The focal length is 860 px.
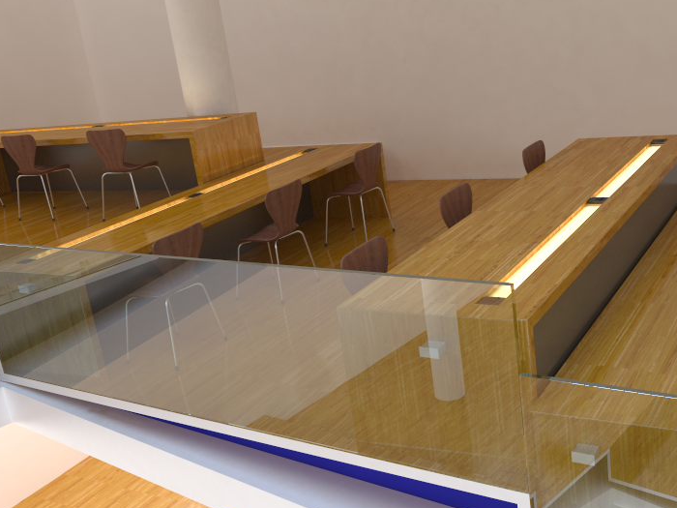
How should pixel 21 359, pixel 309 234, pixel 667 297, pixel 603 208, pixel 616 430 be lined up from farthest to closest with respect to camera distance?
pixel 309 234 → pixel 21 359 → pixel 603 208 → pixel 667 297 → pixel 616 430

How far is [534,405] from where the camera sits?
9.27 feet

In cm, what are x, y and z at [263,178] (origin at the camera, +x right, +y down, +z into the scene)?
(-53, -53, 606)

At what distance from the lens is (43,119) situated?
9464 mm

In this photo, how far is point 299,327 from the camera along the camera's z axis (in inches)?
132

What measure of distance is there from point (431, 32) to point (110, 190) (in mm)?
3204

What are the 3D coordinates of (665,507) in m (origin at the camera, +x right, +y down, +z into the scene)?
(1.03, 0.80, 2.65)

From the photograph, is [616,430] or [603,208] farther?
[603,208]

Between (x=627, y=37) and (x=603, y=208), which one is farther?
(x=627, y=37)

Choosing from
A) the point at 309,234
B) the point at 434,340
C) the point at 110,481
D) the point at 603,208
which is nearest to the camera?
the point at 434,340

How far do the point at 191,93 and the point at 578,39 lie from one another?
10.5 feet

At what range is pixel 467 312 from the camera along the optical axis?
2.87 m

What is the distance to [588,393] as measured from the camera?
2.69 meters

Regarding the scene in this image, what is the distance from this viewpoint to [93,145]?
251 inches

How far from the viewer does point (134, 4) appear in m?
9.33

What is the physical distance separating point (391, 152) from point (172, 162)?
2139mm

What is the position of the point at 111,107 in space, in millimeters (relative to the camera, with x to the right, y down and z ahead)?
(-2608, -1679, 9982)

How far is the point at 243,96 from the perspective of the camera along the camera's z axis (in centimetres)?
896

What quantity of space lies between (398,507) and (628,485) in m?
1.12

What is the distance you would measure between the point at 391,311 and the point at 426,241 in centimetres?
312

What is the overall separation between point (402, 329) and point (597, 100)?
4.72 metres

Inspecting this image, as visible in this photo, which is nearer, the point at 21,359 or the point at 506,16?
the point at 21,359

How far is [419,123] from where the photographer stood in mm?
7998
